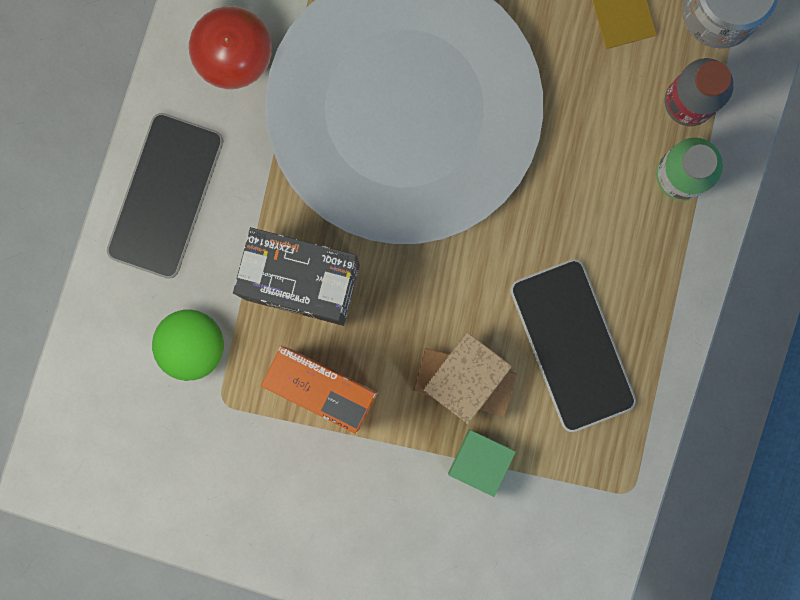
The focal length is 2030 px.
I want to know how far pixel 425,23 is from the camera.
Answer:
1.93 meters
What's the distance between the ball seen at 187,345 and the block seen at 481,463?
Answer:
0.29 meters
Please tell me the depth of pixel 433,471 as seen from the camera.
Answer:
1.92 meters
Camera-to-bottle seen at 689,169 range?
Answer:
1.82 meters
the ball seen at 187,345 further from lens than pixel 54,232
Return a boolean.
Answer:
False
